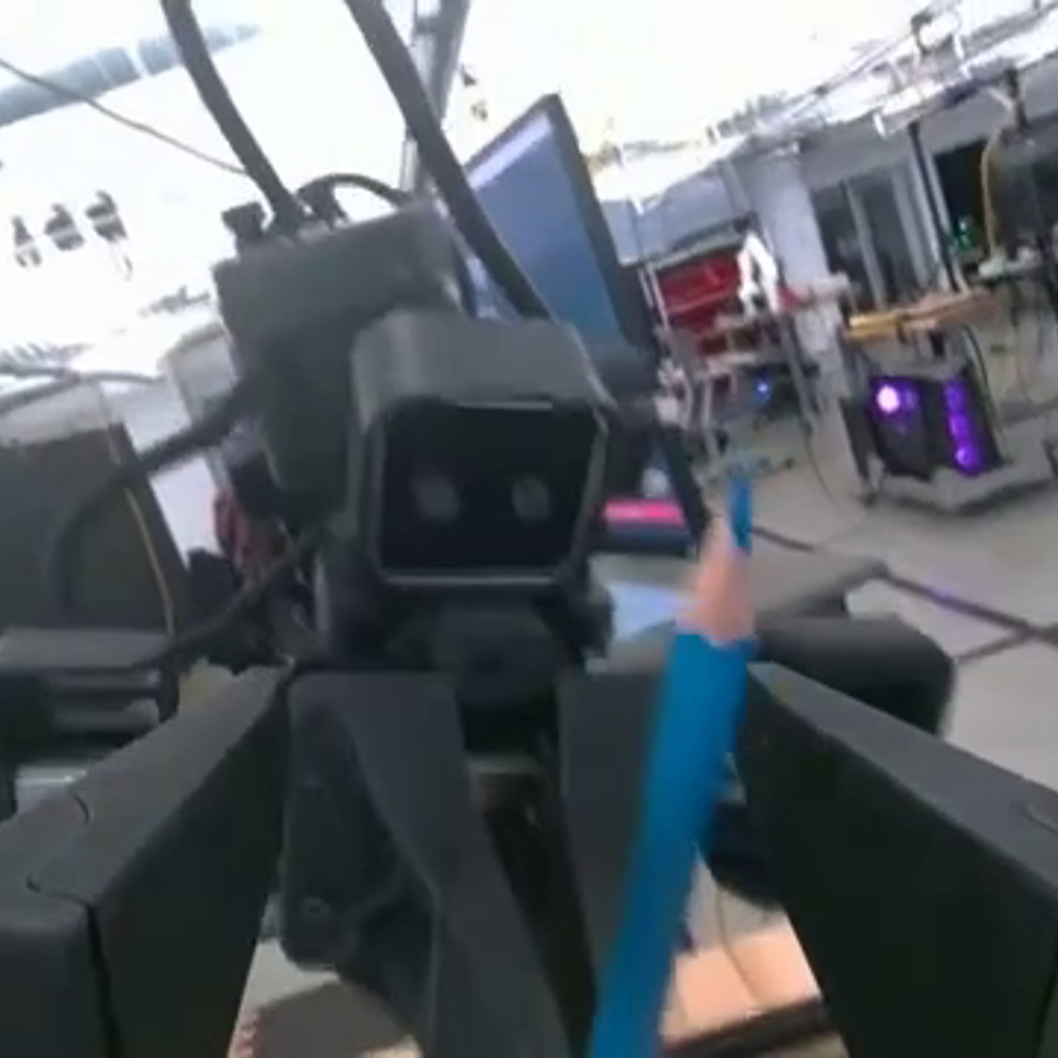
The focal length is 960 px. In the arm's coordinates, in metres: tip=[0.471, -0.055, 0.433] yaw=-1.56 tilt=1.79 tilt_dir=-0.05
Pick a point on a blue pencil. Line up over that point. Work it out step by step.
Blue pencil: pixel (677, 800)
Where the gripper would land: (584, 974)
Error right in the image ~ 0.014 m
Error up in the image ~ -0.011 m (as if seen from straight overhead; perspective puts the point's pixel above the landing spot)
Image right, in the arm's axes = (cos(yaw), sin(yaw)) = (cos(-1.56), sin(-1.56)) = (0.011, -1.000)
Image up, in the arm's axes = (-sin(yaw), cos(yaw)) = (1.000, 0.011)
Move = error right * image right + error up * image up = 0.014 * (0.011, -1.000) + (-0.011) * (1.000, 0.011) = (-0.011, -0.014) m
New position = tip + move = (0.471, -0.055) + (-0.011, -0.014) = (0.460, -0.069) m
Length of the move = sqrt((-0.011)**2 + (-0.014)**2) = 0.018 m
Lined up to begin with (within 0.02 m)? 0.018 < 0.02, so yes
